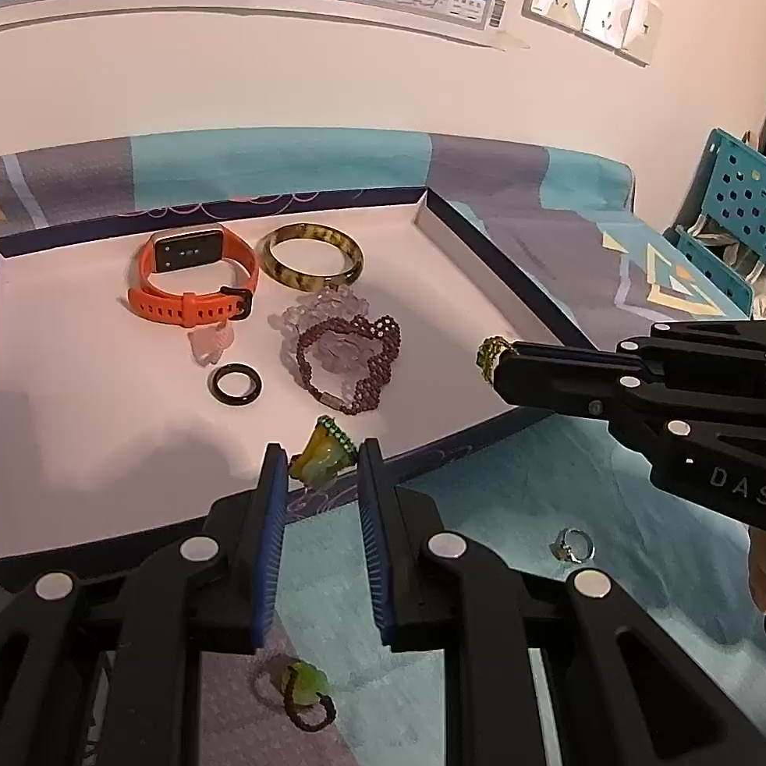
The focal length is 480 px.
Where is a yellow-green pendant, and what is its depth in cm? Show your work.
Position in the image: (318, 459)
Opposite edges: (306, 444), (346, 470)
Size in the image = √((346 - 306)² + (470 - 444)²) = 48 px
Real size ≈ 1.2 cm
Depth = focal length · real size / size in the image = 480 · 1.2 / 48 = 12.0 cm
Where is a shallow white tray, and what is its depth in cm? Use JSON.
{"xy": [65, 330], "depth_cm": 22.0}
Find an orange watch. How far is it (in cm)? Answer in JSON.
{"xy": [189, 275], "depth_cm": 26.7}
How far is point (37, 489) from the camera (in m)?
0.16
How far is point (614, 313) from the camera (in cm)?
31.6
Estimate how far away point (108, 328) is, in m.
0.23
